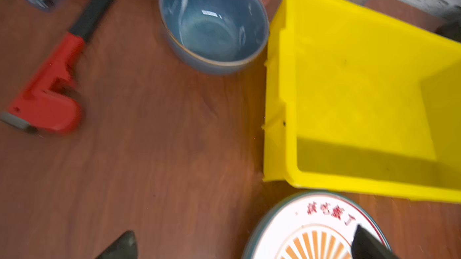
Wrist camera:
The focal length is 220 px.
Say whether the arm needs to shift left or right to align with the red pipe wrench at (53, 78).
From what I can see, left.
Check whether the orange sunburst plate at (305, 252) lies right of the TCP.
Yes
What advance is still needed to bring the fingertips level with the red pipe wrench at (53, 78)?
Around 17.7 centimeters forward.
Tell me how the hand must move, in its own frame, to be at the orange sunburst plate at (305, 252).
Shift 7.4 centimeters right, 17.5 centimeters down and 10.8 centimeters forward.
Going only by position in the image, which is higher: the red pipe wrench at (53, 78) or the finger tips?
The red pipe wrench at (53, 78) is higher in the image.
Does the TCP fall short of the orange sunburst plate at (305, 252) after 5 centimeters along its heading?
Yes
